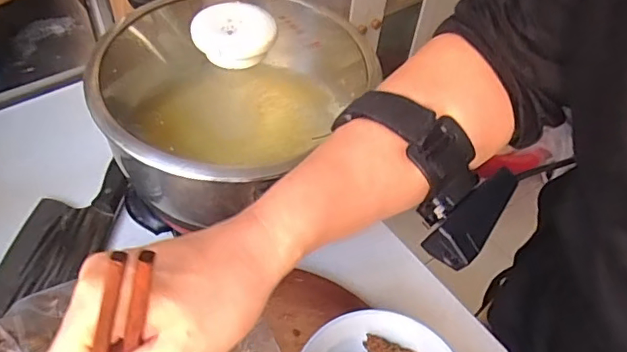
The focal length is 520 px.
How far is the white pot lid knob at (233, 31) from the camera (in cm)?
42.0
